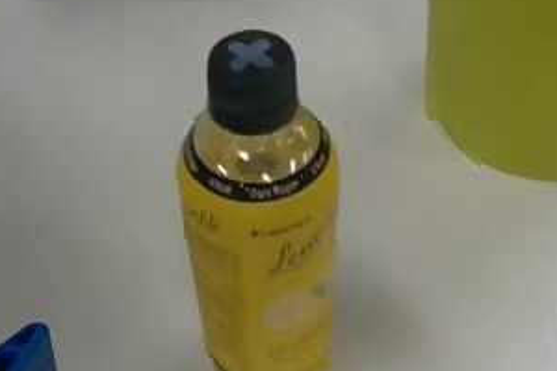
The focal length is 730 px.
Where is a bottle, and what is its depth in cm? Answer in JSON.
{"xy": [259, 191], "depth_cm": 25.7}
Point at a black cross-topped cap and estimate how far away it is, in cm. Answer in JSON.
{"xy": [247, 80], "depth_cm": 23.7}
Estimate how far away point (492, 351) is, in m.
0.40
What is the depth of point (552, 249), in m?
0.45
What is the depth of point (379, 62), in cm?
56.8
